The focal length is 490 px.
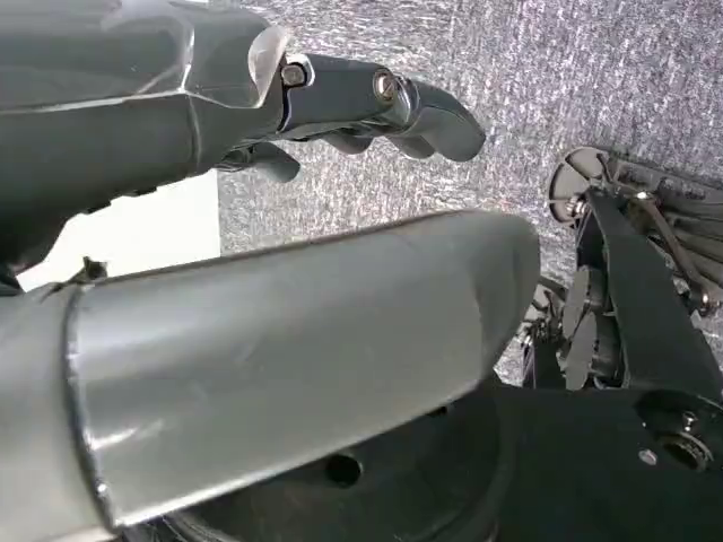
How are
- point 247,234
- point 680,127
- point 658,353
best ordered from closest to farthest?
point 658,353, point 680,127, point 247,234

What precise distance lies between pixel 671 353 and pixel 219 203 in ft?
3.535

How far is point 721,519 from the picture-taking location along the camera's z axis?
6.72 inches

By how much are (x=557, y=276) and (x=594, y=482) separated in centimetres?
49.7

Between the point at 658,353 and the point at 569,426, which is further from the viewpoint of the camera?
the point at 658,353

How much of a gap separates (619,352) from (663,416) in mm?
57

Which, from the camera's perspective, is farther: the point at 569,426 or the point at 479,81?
the point at 479,81

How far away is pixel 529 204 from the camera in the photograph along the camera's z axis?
64.5cm

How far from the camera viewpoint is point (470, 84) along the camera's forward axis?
658 millimetres

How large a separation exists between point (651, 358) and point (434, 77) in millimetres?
541

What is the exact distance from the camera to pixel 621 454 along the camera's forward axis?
188mm

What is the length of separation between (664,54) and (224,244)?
0.986m

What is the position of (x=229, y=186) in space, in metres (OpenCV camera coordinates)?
(-0.307, -0.197, 1.138)

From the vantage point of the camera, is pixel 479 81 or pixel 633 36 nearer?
pixel 633 36

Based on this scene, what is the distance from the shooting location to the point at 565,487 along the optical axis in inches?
6.72

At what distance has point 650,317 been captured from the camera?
295 millimetres

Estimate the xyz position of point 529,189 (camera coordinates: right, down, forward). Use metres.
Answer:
(0.216, -0.106, 0.639)

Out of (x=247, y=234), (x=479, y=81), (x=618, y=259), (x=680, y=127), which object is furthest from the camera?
(x=247, y=234)

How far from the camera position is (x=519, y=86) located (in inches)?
24.07

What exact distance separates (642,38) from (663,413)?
44.0 centimetres

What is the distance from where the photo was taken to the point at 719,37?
463mm

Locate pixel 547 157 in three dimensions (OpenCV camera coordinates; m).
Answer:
(0.229, -0.140, 0.611)

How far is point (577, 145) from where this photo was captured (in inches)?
22.86
